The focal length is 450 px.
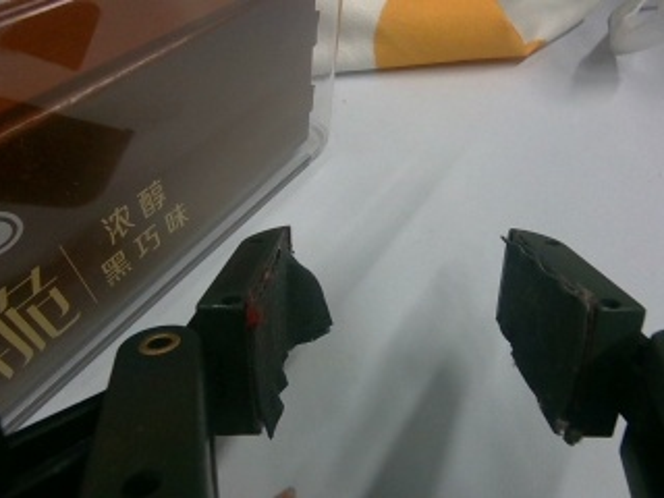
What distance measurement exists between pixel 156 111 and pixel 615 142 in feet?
0.603

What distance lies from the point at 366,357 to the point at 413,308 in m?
0.022

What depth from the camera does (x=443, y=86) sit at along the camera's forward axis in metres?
0.197

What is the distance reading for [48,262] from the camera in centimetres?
8.8

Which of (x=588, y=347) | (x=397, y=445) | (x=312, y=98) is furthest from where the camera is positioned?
(x=312, y=98)

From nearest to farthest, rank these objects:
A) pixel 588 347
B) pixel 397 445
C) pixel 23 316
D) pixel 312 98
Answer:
pixel 588 347 < pixel 23 316 < pixel 397 445 < pixel 312 98

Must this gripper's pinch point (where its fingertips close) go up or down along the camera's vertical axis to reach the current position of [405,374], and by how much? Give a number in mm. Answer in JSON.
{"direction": "down", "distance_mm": 32}

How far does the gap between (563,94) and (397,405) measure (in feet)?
0.554

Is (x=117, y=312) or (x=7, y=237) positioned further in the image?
(x=117, y=312)

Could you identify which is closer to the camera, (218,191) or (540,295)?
(540,295)

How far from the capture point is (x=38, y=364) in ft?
0.323

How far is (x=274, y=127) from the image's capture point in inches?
5.32

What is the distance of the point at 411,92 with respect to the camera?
0.192 meters

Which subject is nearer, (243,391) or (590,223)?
(243,391)

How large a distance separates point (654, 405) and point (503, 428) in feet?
0.191

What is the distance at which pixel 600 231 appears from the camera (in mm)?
156

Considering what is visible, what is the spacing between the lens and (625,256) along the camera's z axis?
15.0 cm

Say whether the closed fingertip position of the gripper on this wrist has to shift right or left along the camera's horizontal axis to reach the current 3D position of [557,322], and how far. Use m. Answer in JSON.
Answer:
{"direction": "right", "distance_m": 0.023}

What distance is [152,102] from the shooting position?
0.299 ft

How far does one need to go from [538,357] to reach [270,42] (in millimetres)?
96

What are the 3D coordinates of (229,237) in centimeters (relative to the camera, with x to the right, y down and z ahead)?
(-3.1, -0.3, 13.9)

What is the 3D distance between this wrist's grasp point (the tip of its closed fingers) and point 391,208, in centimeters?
4.5

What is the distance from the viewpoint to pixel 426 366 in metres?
0.121

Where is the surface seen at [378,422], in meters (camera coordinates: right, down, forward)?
(0.012, 0.043, 0.112)

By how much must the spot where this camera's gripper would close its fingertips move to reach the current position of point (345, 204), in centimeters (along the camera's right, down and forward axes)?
(-1.1, -1.7, 4.2)

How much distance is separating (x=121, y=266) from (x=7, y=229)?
3.0cm

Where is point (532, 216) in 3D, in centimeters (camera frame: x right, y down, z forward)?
(7.2, -1.1, 15.7)
